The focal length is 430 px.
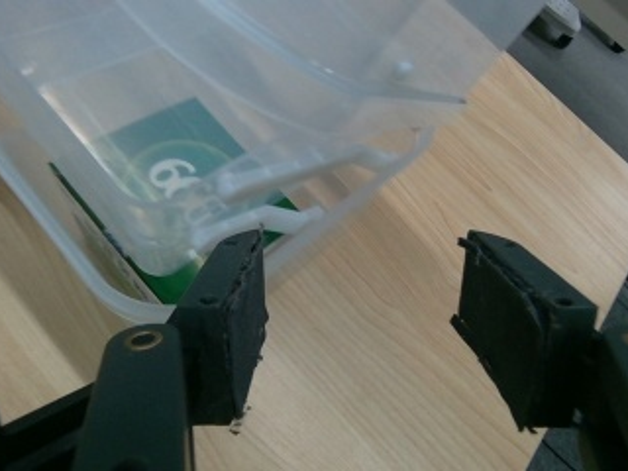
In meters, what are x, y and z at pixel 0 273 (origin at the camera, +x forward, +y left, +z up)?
(0.232, 0.167, -0.020)

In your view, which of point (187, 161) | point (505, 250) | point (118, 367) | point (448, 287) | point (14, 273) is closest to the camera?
point (118, 367)

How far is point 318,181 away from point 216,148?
0.125 meters

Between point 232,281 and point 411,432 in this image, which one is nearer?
point 232,281

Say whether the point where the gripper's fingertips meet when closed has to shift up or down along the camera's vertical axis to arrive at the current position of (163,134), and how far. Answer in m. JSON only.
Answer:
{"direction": "up", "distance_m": 0.054}

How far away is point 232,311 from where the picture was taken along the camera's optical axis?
0.073 m

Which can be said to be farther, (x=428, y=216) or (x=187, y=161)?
(x=428, y=216)

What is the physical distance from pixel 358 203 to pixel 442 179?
8.5 centimetres

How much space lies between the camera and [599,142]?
43.5 centimetres

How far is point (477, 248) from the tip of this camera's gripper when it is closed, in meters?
0.031

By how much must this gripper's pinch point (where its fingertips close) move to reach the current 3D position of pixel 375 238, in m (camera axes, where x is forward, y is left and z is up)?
(0.197, -0.033, 0.004)

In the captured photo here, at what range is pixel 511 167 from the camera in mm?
382

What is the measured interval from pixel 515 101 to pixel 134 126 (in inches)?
14.86

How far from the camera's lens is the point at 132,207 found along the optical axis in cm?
17.8

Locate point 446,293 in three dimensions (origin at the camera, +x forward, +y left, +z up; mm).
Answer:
(304, -96, -42)

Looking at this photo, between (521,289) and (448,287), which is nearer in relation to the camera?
(521,289)

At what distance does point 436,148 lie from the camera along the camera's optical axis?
36.6cm

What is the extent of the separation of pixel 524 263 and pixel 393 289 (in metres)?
0.216

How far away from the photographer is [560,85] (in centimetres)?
149.7

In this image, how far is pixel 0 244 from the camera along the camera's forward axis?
23.8cm

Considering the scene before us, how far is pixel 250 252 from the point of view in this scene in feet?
0.303

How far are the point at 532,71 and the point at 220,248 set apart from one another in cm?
171.4

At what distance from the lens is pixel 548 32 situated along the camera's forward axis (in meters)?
1.616

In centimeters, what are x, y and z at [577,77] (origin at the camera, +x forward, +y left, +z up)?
(155.6, -98.9, 59.2)

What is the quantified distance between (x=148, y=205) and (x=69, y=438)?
129 millimetres

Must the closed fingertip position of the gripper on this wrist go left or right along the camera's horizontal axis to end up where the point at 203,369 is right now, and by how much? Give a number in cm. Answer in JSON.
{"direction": "left", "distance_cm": 3.1}

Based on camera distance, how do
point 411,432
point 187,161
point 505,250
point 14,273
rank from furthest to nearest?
1. point 411,432
2. point 14,273
3. point 187,161
4. point 505,250
